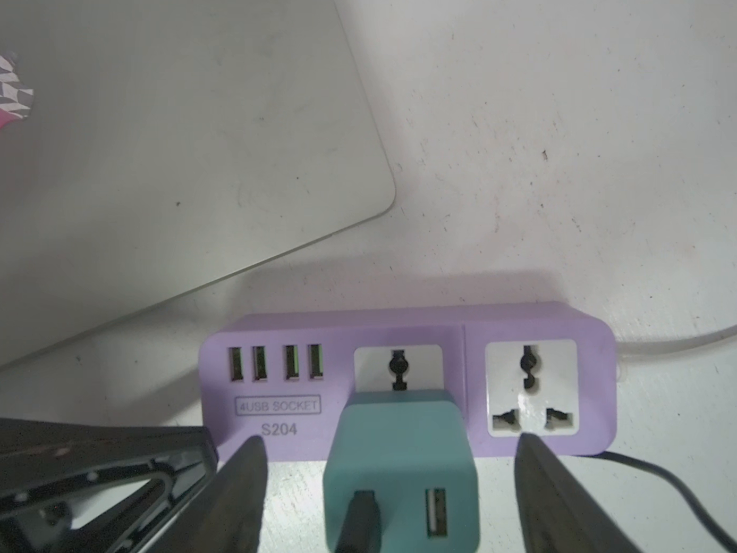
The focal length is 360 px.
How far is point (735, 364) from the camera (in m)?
0.155
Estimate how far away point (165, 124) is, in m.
0.153
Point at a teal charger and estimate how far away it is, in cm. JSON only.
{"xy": [399, 457], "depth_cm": 9.3}
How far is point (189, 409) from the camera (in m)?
0.165
